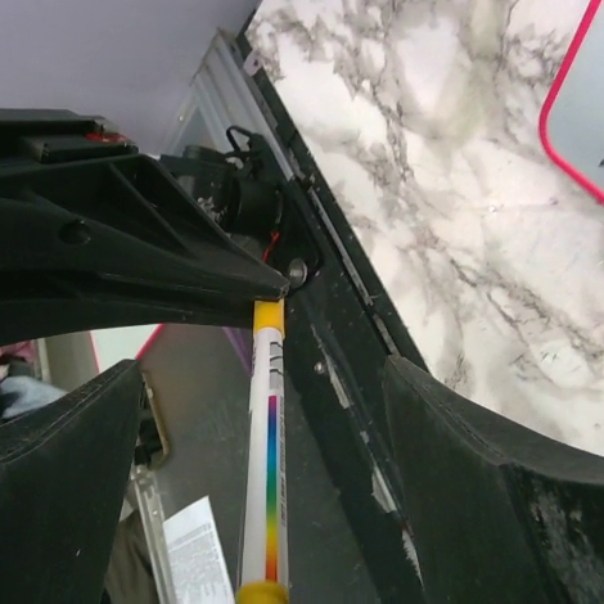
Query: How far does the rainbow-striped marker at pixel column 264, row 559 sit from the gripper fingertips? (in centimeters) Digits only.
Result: 5.8
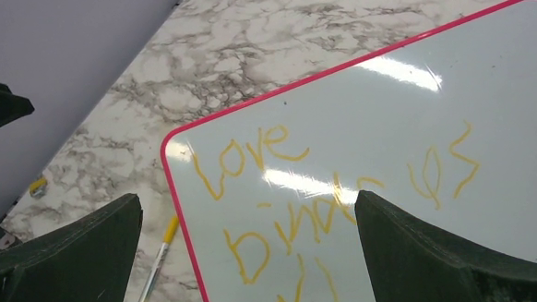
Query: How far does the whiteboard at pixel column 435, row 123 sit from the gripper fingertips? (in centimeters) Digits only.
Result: 26.6
